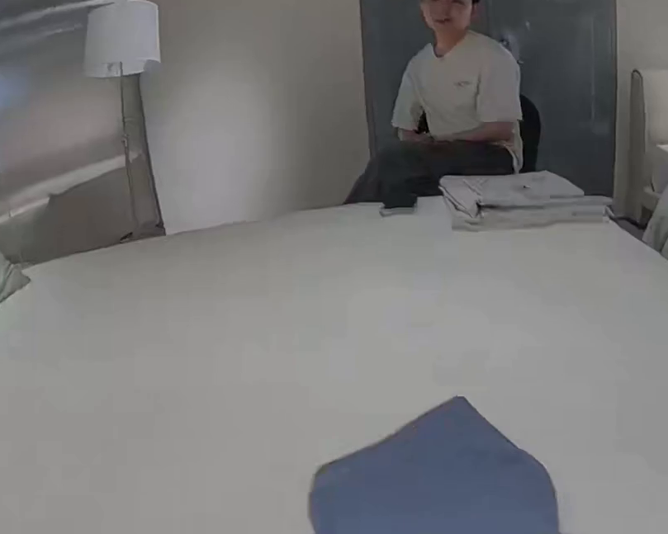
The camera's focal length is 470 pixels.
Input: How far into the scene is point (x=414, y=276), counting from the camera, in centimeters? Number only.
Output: 63.8
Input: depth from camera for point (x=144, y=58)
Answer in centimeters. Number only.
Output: 202.9
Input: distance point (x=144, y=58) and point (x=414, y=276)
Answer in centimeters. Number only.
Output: 199.7
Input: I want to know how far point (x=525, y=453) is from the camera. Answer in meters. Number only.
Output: 0.282
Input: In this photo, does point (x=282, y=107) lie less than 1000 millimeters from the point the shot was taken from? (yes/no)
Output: no
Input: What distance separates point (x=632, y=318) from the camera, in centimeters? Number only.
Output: 42.6
